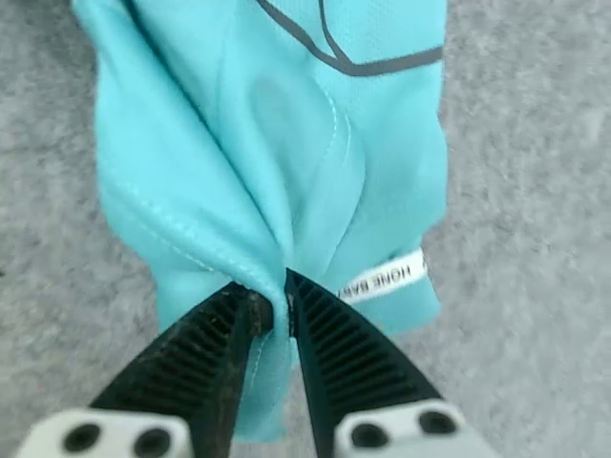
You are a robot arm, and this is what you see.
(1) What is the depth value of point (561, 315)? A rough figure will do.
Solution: Point (561, 315) sits about 25 centimetres away.
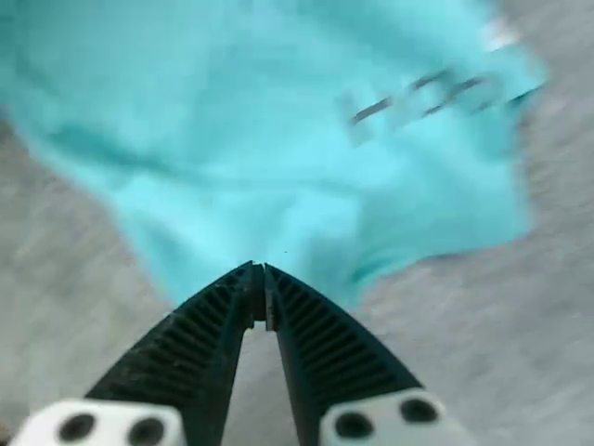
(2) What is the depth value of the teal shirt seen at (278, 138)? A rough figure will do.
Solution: The teal shirt seen at (278, 138) sits about 17 centimetres away.
